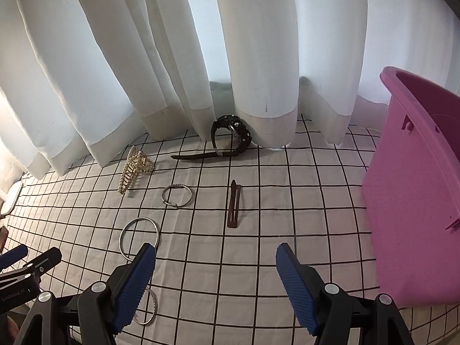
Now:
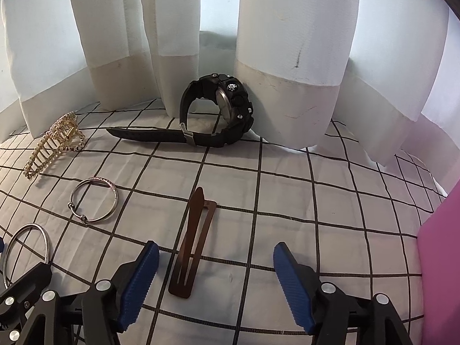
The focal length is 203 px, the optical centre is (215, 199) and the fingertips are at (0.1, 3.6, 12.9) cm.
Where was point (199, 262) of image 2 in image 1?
[238, 212]
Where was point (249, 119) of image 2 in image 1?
[249, 138]
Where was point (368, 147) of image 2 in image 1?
[325, 135]
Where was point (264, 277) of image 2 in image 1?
[268, 213]
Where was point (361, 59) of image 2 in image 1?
[313, 76]
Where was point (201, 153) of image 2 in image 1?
[227, 161]
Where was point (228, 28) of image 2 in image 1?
[225, 78]
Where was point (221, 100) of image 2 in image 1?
[232, 130]
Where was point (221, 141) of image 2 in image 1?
[237, 152]
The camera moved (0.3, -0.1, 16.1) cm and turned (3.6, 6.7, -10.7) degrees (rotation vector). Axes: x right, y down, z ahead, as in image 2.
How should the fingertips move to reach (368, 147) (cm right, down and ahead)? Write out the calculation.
In image 1: (325, 135)
Lens distortion: too large to triangulate
Depth by eye ~ 17.2 cm
Right of the camera ~ 16.9 cm
Down from the camera ~ -5.7 cm
Offset = (right, down, depth) - fingertips = (16.9, -5.7, 17.2) - (0.1, 3.6, 12.9) = (16.8, -9.3, 4.3) cm
Would the fingertips close on that exact spot? no
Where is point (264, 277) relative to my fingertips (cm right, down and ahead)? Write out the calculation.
In image 1: (268, 213)
Lens distortion: too large to triangulate
Depth by eye ~ 11.3 cm
Right of the camera ~ 3.0 cm
Down from the camera ~ 4.6 cm
Offset = (right, down, depth) - fingertips = (3.0, 4.6, 11.3) - (0.1, 3.6, 12.9) = (2.9, 1.0, -1.6) cm
Would the fingertips close on that exact spot? maybe
